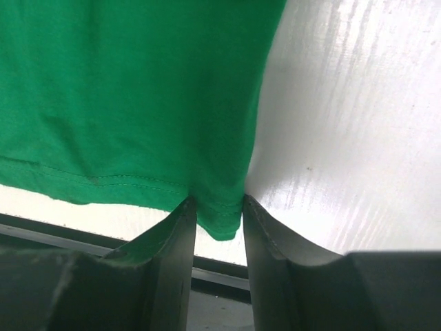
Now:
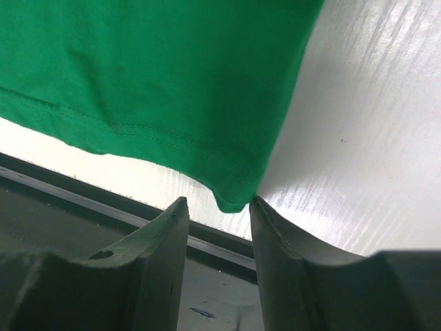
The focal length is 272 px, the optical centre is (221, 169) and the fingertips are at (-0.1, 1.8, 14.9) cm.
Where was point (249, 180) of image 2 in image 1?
[229, 213]
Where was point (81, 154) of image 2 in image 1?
[67, 205]
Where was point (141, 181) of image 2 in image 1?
[130, 223]
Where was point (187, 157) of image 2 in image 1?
[168, 197]
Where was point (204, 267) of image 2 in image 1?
[203, 295]
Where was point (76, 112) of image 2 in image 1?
[56, 170]
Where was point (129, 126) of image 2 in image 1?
[108, 177]
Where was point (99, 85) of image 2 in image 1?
[75, 143]
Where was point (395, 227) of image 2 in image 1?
[378, 221]
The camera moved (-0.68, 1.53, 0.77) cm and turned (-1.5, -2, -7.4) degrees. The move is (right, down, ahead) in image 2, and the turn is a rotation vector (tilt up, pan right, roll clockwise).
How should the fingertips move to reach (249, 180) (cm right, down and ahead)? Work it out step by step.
Same point in image 1: (229, 213)
Lens distortion: small
With the camera's turn undone = (229, 213) rotated by (1.5, 2, 7.4) degrees = (233, 207)
Shift in y = 207 - 180 = 27 px
Pixels from centre = 207 - 169 = 38 px
Depth = (focal length * move down - pixels from centre * move ahead) / shift = (272 * 1.53 - 38 * 0.77) / 27 = (416.16 - 29.26) / 27 = 386.9 / 27 = 14.3 cm
Right of the camera = (x - centre x) * depth / focal length = (249 - 221) * 14.3 / 272 = 1.5 cm
Down from the camera = (y - centre y) * depth / focal length = (180 - 169) * 14.3 / 272 = 0.6 cm
Offset = (right, down, depth) - fingertips = (1.5, 0.6, 14.3) - (-0.1, 1.8, 14.9) = (1.6, -1.2, -0.6) cm
If I closed now, would that point be between the fingertips? maybe
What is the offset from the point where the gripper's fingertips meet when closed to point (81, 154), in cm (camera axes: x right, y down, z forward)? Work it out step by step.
Same point in image 1: (67, 205)
Lens distortion: small
With the camera's turn undone = (67, 205) rotated by (1.5, 2, 7.4) degrees = (77, 178)
Shift in y = 178 - 154 = 24 px
Pixels from centre = 178 - 169 = 9 px
Depth = (focal length * move down - pixels from centre * move ahead) / shift = (272 * 1.53 - 9 * 0.77) / 24 = (416.16 - 6.93) / 24 = 409.23 / 24 = 17.1 cm
Right of the camera: about -9.0 cm
Down from the camera: about -1.0 cm
Offset = (right, down, depth) - fingertips = (-9.0, -1.0, 17.1) - (-0.1, 1.8, 14.9) = (-8.9, -2.8, 2.2) cm
If I closed now, would that point be between the fingertips? no
